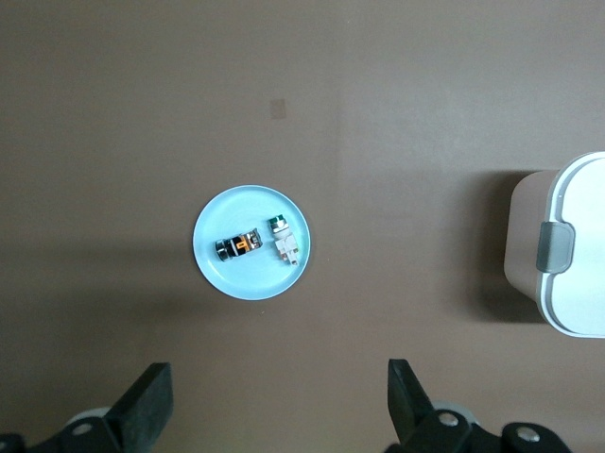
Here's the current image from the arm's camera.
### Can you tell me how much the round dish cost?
No, I can't tell its price from a photo.

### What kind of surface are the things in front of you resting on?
They're on a plain, smooth brownish-grey surface.

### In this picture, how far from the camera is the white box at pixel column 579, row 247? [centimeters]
45.1

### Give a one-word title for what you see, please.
Plate

